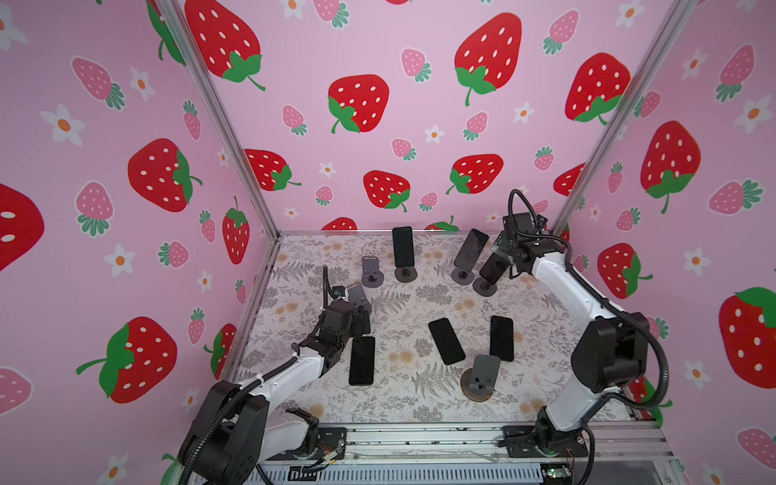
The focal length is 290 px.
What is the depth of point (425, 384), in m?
0.85
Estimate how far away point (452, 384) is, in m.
0.85
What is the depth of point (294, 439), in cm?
62.3
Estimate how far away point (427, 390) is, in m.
0.84
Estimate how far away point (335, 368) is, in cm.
87.9
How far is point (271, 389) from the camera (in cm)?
47.7
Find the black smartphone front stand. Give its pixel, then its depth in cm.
(450, 349), 90.4 cm
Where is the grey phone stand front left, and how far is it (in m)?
(357, 292), 0.951 m
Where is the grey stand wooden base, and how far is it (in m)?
(478, 383), 0.794 m
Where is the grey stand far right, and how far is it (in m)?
(481, 285), 1.070 m
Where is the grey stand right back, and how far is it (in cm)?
(459, 275), 110.0 cm
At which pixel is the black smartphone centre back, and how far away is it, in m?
(403, 239), 1.016 m
